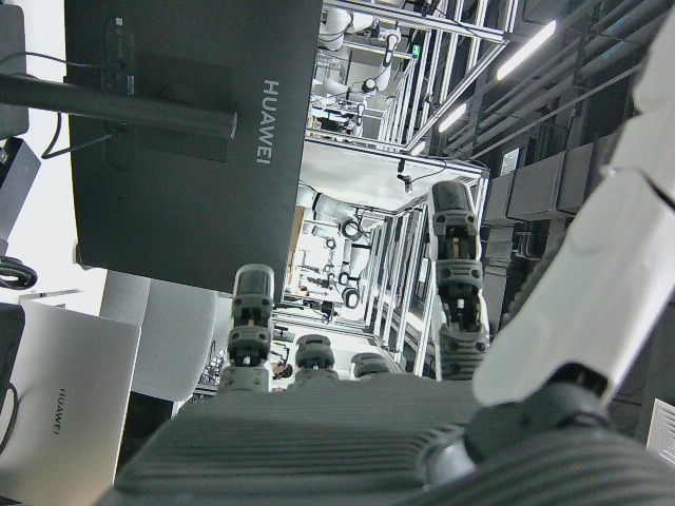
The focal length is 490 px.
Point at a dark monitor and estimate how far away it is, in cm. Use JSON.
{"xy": [179, 208], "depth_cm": 69.6}
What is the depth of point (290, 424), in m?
0.098
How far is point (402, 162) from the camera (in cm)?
219.5
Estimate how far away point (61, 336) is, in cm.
75.7
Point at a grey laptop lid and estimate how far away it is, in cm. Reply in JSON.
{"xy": [74, 368], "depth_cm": 75.6}
